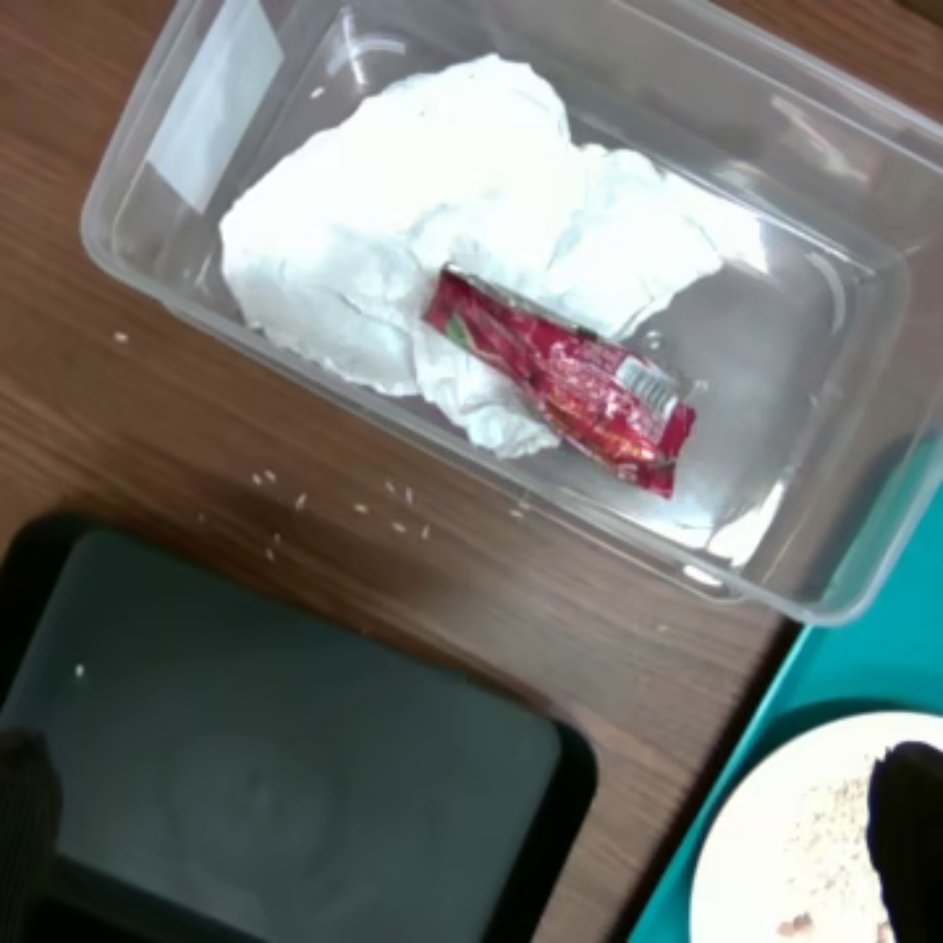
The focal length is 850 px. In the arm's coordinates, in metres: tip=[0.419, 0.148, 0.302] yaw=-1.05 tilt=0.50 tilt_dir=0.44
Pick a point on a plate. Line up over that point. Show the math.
Plate: at (755, 852)
Spot straight below the gripper: (437, 575)
Error right in the picture ≈ 0.149 m
Error up in the picture ≈ -0.126 m
Picture right, in the arm's axes = (cos(yaw), sin(yaw)) = (cos(-1.05), sin(-1.05)) = (0.498, -0.867)
Picture up, in the arm's axes = (-sin(yaw), cos(yaw)) = (0.867, 0.498)
Move = error right × picture right + error up × picture up = 0.149 × (0.498, -0.867) + (-0.126) × (0.867, 0.498) = (-0.035, -0.192) m
New position = tip + move = (0.419, 0.148) + (-0.035, -0.192) = (0.384, -0.044) m
Distance to move = √((-0.035)² + (-0.192)²) = 0.195 m
Lined up already (within 0.02 m)? 0.195 ≥ 0.02, so no
